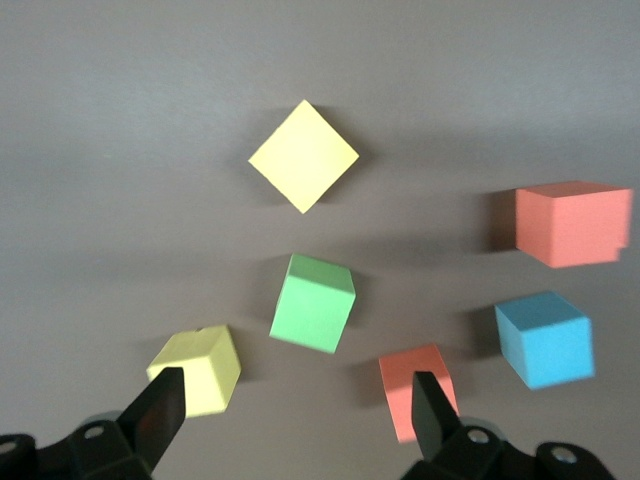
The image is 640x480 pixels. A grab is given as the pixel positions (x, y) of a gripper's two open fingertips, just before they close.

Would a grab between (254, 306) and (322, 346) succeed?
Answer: No

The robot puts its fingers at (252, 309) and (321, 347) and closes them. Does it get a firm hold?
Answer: No

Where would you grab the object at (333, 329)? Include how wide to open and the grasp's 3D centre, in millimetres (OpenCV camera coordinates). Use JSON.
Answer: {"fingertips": [[270, 288], [354, 312]], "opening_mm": 82, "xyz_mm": [-10, 53, 365]}

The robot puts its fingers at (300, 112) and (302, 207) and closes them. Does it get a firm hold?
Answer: No

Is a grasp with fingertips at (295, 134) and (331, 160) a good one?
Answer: No

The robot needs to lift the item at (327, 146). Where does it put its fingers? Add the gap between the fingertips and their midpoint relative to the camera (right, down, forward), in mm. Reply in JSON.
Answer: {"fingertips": [[270, 120], [340, 189]], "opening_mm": 81, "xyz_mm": [-14, -75, 328]}

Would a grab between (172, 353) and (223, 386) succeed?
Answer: No

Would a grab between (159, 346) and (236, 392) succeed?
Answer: Yes

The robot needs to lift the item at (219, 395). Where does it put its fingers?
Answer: [[156, 350], [238, 389]]

